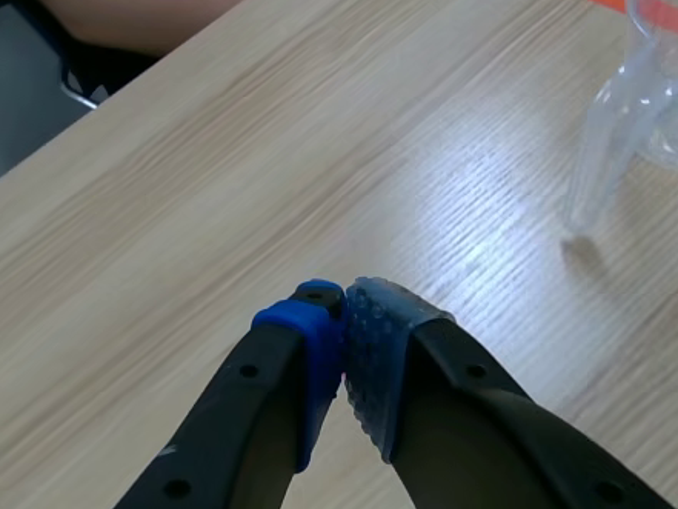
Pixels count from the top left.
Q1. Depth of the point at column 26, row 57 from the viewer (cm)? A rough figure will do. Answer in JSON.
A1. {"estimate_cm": 70}

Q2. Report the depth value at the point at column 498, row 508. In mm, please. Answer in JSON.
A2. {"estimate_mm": 73}

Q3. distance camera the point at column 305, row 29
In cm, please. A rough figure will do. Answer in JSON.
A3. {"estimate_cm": 48}

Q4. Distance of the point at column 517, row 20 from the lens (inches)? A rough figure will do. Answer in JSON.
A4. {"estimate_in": 17}

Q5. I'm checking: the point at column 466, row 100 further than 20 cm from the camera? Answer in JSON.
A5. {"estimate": true}

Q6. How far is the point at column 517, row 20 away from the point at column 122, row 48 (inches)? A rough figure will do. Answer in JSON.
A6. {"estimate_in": 16}

